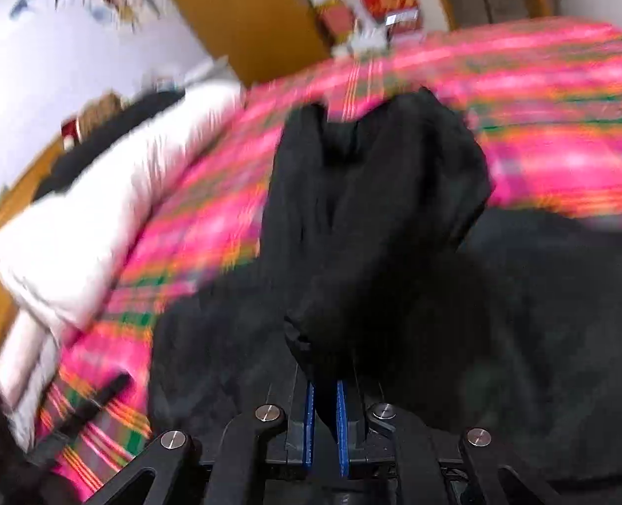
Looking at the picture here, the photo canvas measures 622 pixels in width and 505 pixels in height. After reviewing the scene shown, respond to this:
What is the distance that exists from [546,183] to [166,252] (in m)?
0.603

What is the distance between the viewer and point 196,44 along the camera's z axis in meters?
1.793

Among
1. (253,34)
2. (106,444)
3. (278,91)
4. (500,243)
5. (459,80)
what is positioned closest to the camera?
(500,243)

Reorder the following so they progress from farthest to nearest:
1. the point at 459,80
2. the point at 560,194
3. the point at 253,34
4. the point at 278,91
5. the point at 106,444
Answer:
1. the point at 253,34
2. the point at 278,91
3. the point at 459,80
4. the point at 106,444
5. the point at 560,194

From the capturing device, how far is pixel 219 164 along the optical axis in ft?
2.308

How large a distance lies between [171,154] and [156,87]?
314 millimetres

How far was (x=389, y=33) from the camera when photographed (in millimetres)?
1796

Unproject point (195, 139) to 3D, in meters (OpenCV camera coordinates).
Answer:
(-0.335, -0.333, 0.802)

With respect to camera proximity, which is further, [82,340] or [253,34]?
[253,34]

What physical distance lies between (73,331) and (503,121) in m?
0.912

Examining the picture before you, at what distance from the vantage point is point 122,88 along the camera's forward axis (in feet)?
4.267

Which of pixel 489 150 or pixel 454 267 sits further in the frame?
pixel 489 150

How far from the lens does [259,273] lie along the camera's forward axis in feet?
0.984

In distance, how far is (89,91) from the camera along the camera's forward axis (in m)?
1.122

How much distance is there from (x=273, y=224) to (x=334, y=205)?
67mm

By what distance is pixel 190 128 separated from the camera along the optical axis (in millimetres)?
784

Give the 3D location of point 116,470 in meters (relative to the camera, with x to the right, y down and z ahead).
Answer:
(-0.263, 0.279, 0.261)

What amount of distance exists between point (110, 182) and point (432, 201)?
2.356 ft

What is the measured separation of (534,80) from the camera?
0.371m

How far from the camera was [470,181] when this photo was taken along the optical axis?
0.225m

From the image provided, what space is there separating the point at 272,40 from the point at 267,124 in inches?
62.74

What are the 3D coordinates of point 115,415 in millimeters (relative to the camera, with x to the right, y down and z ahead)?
(-287, 227, 327)
